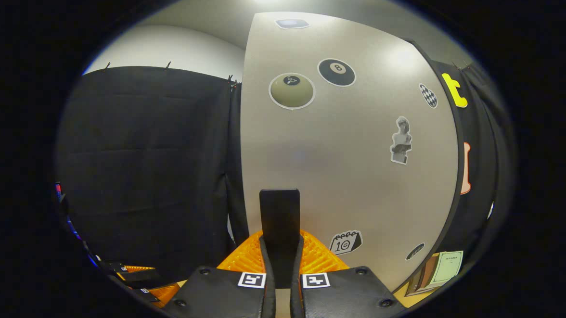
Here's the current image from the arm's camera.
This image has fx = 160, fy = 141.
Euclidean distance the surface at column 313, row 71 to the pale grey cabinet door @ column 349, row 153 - 12 cm
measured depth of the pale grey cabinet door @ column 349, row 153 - 15 cm
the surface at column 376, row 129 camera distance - 14 cm
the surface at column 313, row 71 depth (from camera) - 15 cm
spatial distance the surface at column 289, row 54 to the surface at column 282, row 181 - 18 cm
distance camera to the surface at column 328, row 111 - 15 cm
